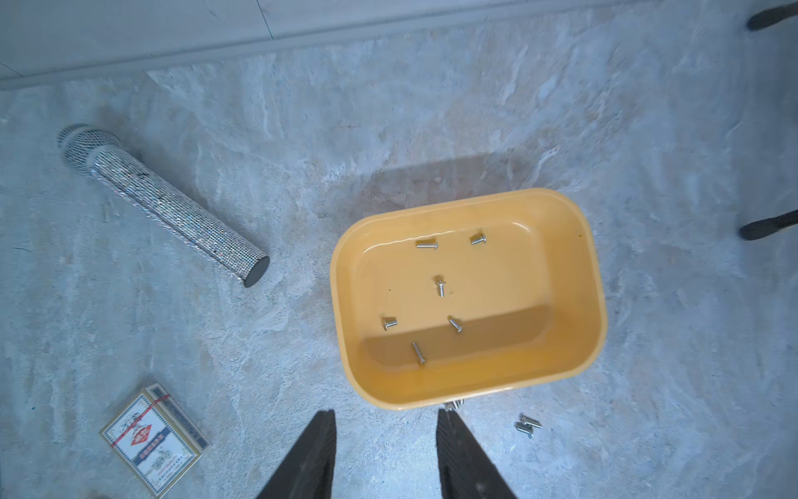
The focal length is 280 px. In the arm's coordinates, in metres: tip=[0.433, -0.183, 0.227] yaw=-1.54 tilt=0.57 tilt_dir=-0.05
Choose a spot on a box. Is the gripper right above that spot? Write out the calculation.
Box: at (151, 433)
Spot straight below the gripper: (381, 327)
Offset right in the image ≈ -0.228 m
Offset up in the image ≈ -0.092 m
Image right, in the arm's axes = (cos(yaw), sin(yaw)) = (cos(-1.54), sin(-1.54)) = (0.031, -1.000)
Image up, in the arm's axes = (-sin(yaw), cos(yaw)) = (1.000, 0.031)
Move = offset right × image right + offset up × image up = -0.228 × (0.031, -1.000) + (-0.092) × (1.000, 0.031) = (-0.099, 0.225) m
New position = tip + move = (0.433, -0.183) + (-0.099, 0.225) = (0.334, 0.042) m
Distance to move = √((-0.099)² + 0.225²) = 0.246 m
Lined up (within 0.02 m)? 0.246 ≥ 0.02, so no
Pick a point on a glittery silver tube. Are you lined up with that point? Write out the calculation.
Glittery silver tube: at (92, 151)
Spot straight below the gripper: (381, 327)
Offset right in the image ≈ -0.275 m
Offset up in the image ≈ 0.165 m
Image right, in the arm's axes = (cos(yaw), sin(yaw)) = (cos(-1.54), sin(-1.54)) = (0.031, -1.000)
Image up, in the arm's axes = (-sin(yaw), cos(yaw)) = (1.000, 0.031)
Move = offset right × image right + offset up × image up = -0.275 × (0.031, -1.000) + 0.165 × (1.000, 0.031) = (0.156, 0.280) m
New position = tip + move = (0.433, -0.183) + (0.156, 0.280) = (0.589, 0.097) m
Distance to move = √(0.156² + 0.280²) = 0.321 m
Lined up (within 0.02 m)? 0.321 ≥ 0.02, so no
